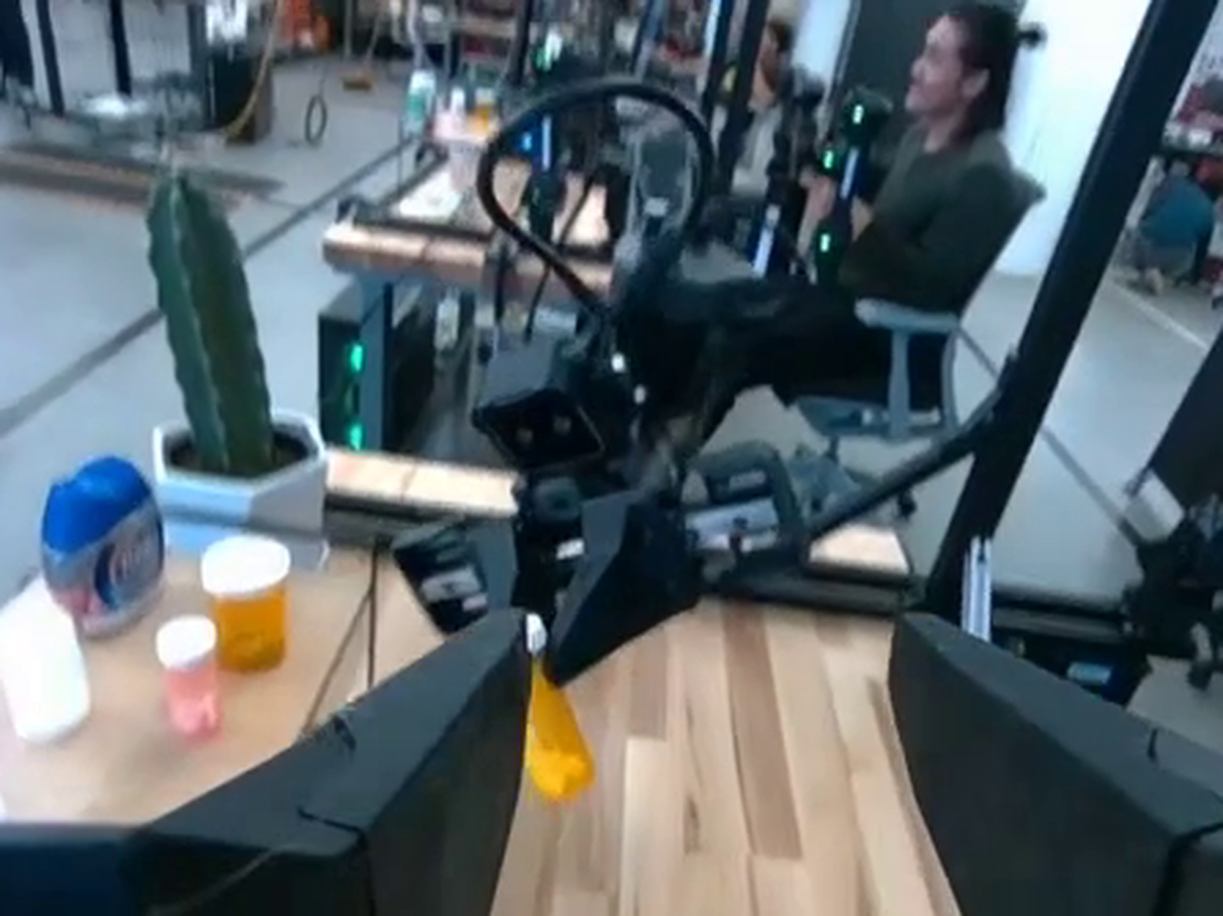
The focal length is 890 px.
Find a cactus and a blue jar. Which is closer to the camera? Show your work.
Cactus: at (193, 248), depth ~ 63.2 cm
Blue jar: at (102, 536), depth ~ 48.4 cm
Depths: 48.4 < 63.2
Closer to the camera: blue jar
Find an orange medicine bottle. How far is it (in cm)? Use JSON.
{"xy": [560, 758], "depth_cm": 33.5}
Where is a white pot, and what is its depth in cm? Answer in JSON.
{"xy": [272, 503], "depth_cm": 69.8}
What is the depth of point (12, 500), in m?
2.152
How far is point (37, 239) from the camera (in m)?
3.621
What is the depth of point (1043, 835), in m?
0.074
